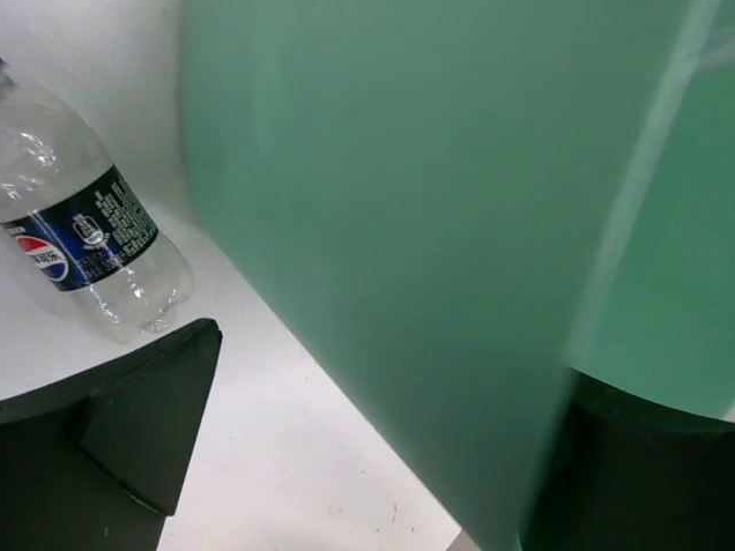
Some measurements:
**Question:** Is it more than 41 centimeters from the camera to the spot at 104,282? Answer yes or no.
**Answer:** no

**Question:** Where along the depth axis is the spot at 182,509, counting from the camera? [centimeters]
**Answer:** 36.9 centimeters

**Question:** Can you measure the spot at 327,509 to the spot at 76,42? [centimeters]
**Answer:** 47.4 centimeters

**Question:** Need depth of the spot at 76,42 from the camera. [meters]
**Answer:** 0.218 meters

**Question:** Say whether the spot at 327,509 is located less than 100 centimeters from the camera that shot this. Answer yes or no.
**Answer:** yes

